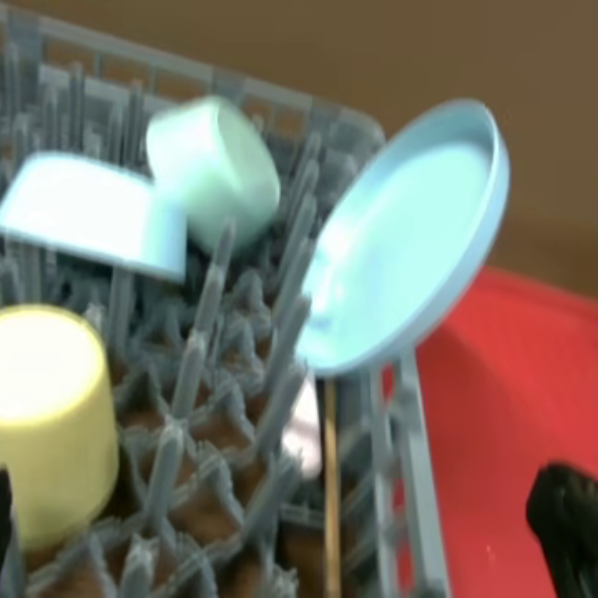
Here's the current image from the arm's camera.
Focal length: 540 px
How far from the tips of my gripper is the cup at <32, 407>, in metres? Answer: 0.127
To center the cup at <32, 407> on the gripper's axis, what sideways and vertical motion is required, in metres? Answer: left: 0.085; down: 0.046
